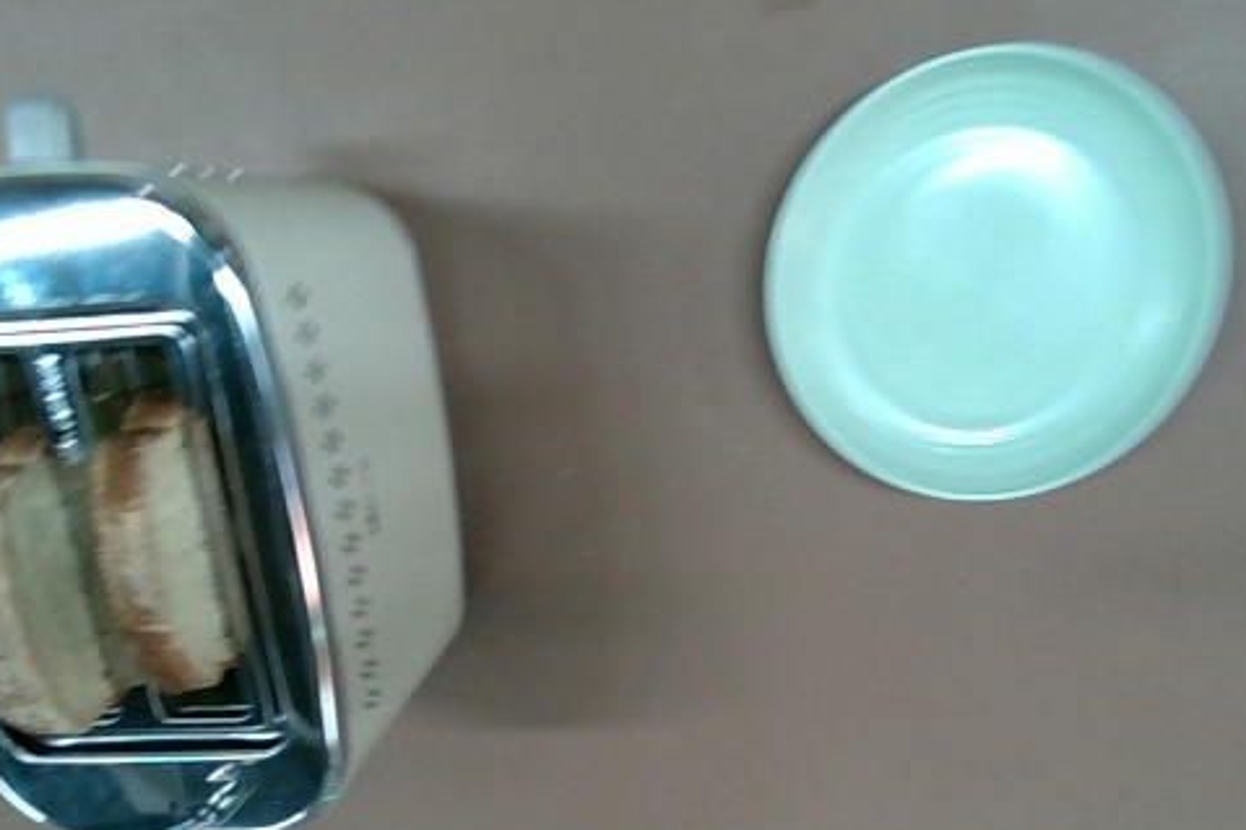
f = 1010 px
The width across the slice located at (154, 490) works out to 4 centimetres.
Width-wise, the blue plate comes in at 21 centimetres.
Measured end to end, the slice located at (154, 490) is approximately 10 centimetres.
